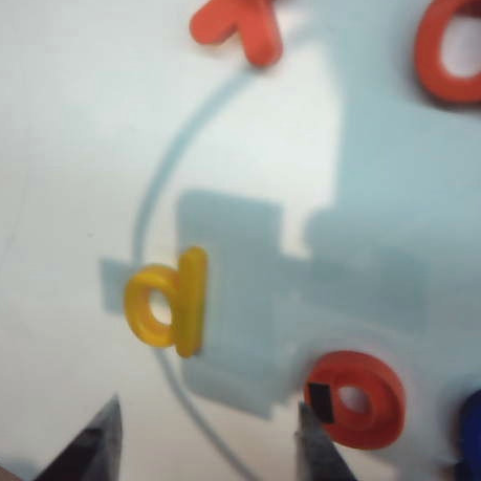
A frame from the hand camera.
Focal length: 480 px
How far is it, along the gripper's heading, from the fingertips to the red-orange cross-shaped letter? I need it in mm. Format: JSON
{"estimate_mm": 43}
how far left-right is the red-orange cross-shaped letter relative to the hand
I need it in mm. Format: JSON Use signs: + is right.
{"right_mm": 6}
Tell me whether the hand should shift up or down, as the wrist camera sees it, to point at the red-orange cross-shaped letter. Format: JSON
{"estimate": "up"}
